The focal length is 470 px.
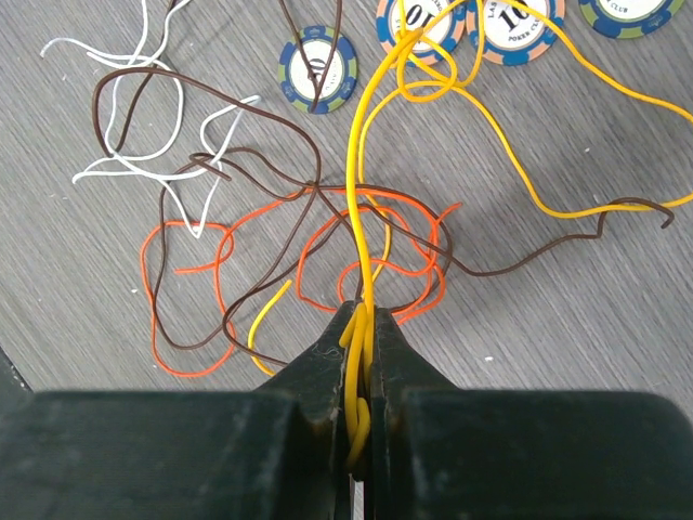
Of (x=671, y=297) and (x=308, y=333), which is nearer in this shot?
(x=671, y=297)

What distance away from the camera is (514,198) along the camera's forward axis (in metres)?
0.211

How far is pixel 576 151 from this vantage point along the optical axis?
0.198m

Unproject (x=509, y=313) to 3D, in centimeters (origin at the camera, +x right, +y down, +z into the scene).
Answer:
(7.9, 2.6, 22.3)

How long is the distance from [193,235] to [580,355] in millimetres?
214

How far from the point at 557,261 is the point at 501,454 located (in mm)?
200

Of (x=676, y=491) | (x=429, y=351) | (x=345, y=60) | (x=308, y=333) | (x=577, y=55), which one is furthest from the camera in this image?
(x=308, y=333)

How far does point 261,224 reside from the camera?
0.836ft

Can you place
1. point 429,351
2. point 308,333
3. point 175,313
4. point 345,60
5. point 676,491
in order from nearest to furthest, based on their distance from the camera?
point 676,491, point 345,60, point 429,351, point 308,333, point 175,313

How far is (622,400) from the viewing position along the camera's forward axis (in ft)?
0.109

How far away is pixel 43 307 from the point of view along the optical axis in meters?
0.320

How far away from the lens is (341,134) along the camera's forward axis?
0.230 meters

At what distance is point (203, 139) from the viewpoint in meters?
0.255

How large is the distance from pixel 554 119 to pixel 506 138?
0.071 feet

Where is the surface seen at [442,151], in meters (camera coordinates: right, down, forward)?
(0.045, -0.051, 0.217)

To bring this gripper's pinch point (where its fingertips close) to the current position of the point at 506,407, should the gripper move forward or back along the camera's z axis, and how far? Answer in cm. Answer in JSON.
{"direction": "back", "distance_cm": 11.6}

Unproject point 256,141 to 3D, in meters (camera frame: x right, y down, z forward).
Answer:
(-0.046, -0.061, 0.245)

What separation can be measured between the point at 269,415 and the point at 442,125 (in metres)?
0.199

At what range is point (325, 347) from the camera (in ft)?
0.347

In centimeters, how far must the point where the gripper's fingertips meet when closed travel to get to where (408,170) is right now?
9.9

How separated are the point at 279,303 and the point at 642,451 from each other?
23.9 centimetres

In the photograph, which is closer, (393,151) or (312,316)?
(393,151)

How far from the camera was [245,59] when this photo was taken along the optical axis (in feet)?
0.778

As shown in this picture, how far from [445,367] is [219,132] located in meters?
0.171

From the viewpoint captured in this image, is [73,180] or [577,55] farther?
[73,180]

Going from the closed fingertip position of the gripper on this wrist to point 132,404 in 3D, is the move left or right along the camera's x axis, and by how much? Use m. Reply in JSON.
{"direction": "left", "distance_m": 0.021}

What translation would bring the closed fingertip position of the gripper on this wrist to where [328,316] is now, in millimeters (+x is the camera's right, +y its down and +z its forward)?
(-15, 13, 106)
